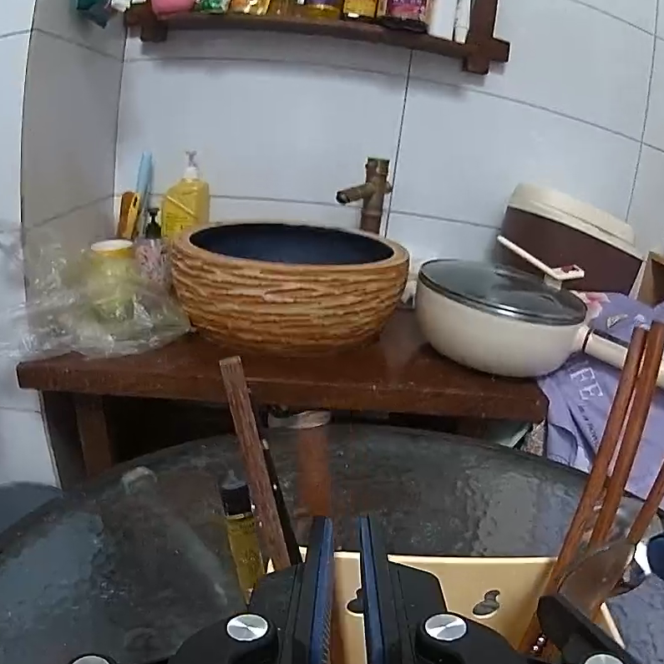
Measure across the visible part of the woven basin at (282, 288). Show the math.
Actual size ≈ 33.9 cm
Edge pixels: (173, 279), (399, 298)
Apparent size = √((399 - 173)² + (298 - 279)²) = 227 px
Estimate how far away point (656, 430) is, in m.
0.703
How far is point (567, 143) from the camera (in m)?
0.994
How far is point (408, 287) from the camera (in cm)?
104.1
